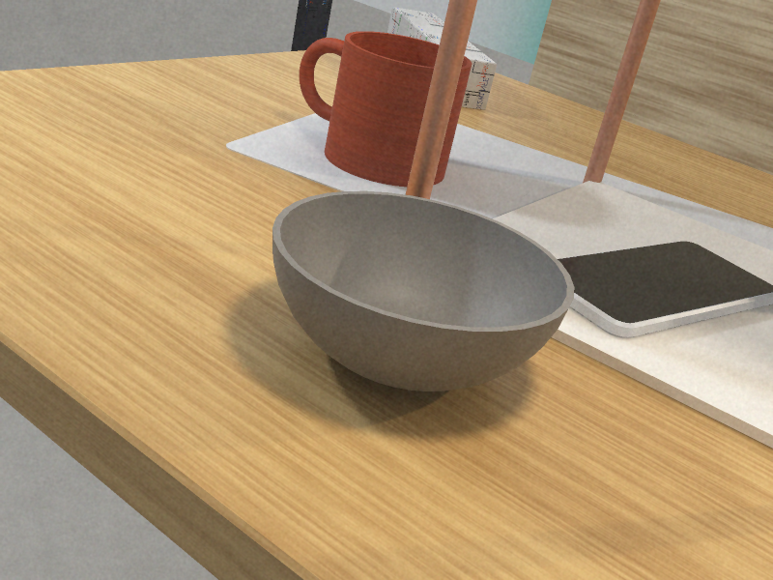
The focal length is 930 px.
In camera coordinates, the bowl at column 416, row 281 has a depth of 43 centimetres.
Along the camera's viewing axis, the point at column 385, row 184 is 58 centimetres out.
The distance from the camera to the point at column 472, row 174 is 63 centimetres.
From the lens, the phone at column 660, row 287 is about 48 centimetres away.
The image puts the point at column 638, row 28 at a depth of 61 centimetres.
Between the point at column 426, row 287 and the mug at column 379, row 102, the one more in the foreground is the point at column 426, row 287.
